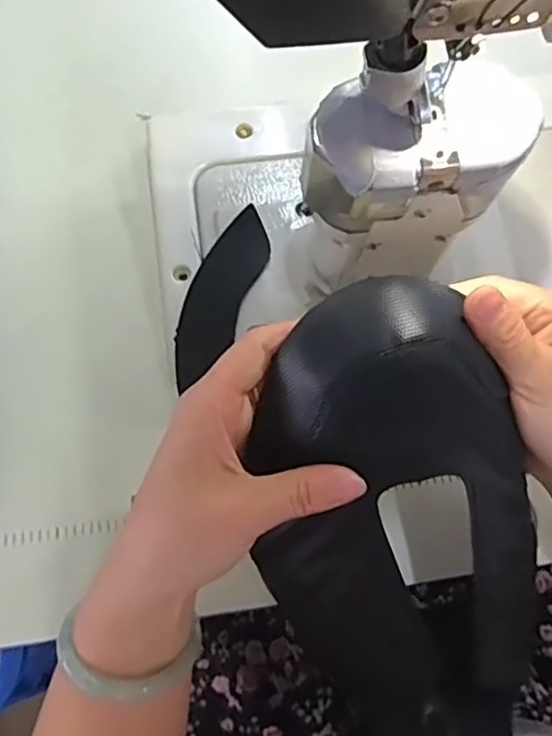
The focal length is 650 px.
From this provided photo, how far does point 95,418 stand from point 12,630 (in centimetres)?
12.5

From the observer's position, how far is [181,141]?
0.46m

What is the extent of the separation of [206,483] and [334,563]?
0.08 metres

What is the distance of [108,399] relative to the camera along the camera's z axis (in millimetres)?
413

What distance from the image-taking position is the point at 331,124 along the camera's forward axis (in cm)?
26.4

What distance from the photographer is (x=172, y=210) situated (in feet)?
1.47

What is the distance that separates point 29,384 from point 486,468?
0.930 feet

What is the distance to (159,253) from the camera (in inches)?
17.53

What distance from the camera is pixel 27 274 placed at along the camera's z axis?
44.4 centimetres

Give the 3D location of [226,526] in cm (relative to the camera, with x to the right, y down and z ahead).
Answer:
(-2.0, 6.4, 27.1)

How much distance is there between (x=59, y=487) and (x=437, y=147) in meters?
0.29

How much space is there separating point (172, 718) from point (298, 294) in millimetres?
242

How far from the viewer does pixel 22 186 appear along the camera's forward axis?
0.48 meters

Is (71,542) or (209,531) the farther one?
(71,542)

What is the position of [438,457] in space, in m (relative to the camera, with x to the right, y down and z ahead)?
(0.070, 0.038, 0.282)

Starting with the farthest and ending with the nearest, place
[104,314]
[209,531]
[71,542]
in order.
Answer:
1. [104,314]
2. [71,542]
3. [209,531]

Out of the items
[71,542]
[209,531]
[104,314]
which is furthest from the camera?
[104,314]

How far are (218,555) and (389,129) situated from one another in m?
0.19

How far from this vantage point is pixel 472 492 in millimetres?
286

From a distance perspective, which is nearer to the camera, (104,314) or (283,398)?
(283,398)

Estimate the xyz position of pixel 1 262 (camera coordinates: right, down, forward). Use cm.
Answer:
(-19.0, -7.4, 44.8)

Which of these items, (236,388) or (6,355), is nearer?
(236,388)

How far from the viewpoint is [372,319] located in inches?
11.27
